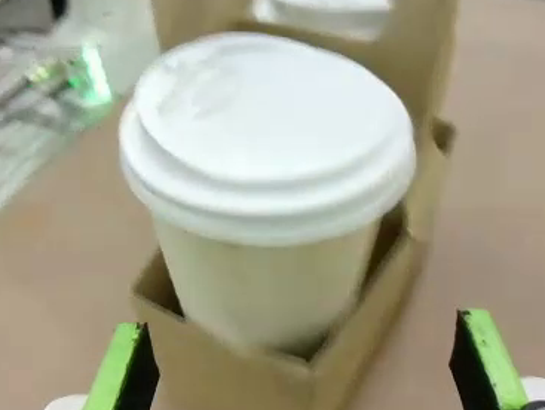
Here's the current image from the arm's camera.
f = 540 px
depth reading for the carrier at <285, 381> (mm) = 194
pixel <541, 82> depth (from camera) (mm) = 500
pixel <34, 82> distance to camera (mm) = 698
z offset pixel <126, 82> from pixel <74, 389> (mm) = 444
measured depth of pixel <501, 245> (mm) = 340
